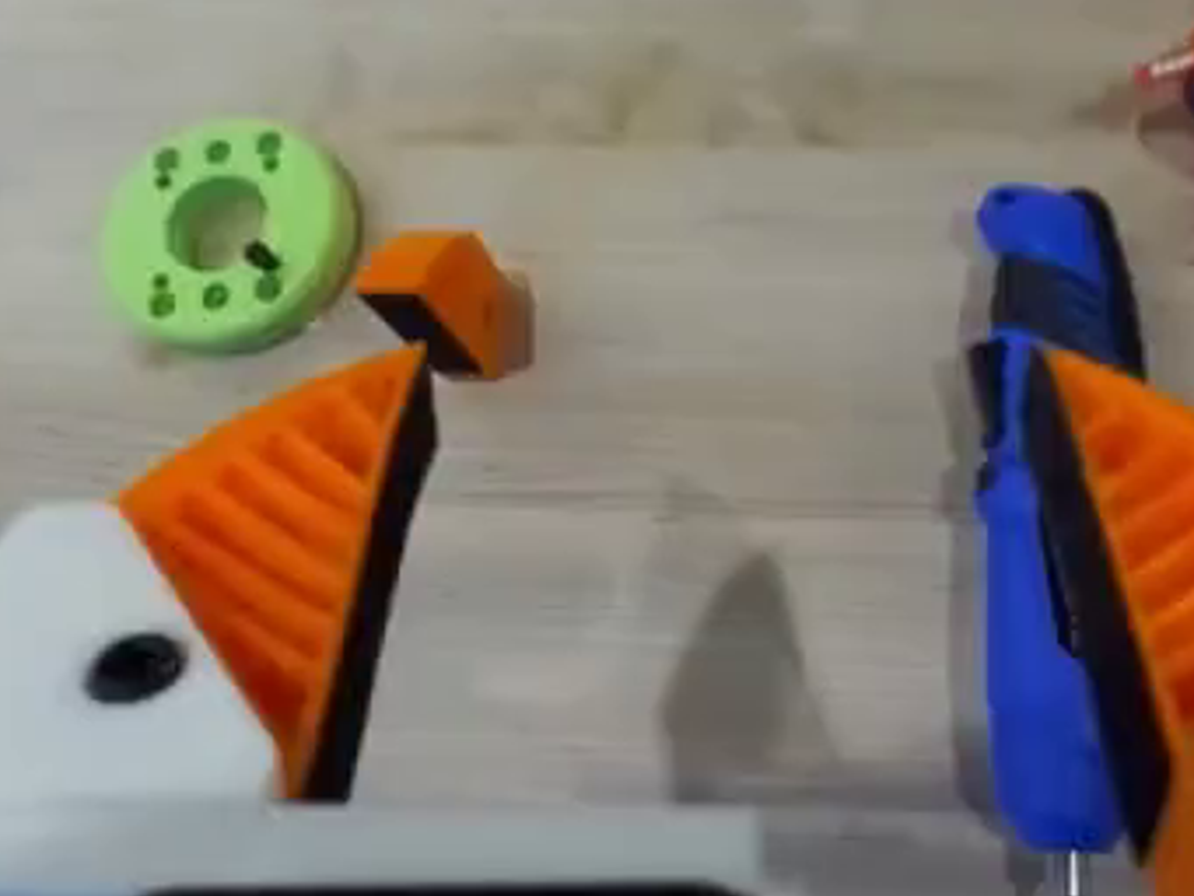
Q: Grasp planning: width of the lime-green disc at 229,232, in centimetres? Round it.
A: The true width of the lime-green disc at 229,232 is 9 centimetres.
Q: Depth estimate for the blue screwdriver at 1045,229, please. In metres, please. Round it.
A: The estimated depth of the blue screwdriver at 1045,229 from the camera is 0.41 metres.
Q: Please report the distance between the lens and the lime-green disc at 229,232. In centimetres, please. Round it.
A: In this image, the depth of the lime-green disc at 229,232 is roughly 48 centimetres.
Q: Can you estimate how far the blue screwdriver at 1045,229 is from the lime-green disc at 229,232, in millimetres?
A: The segment joining the lime-green disc at 229,232 and the blue screwdriver at 1045,229 has a length of 294 millimetres.
